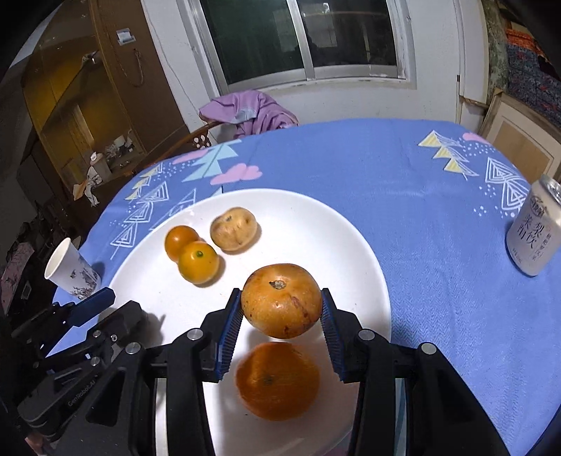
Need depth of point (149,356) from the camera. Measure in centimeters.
About 6.2 centimeters.

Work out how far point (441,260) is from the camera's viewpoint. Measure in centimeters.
About 15.4 centimeters.

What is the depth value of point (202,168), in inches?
About 14.5 inches.

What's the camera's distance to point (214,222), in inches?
About 7.6 inches.

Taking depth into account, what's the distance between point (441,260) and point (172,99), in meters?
About 1.447 meters.

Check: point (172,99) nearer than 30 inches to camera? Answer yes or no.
No.

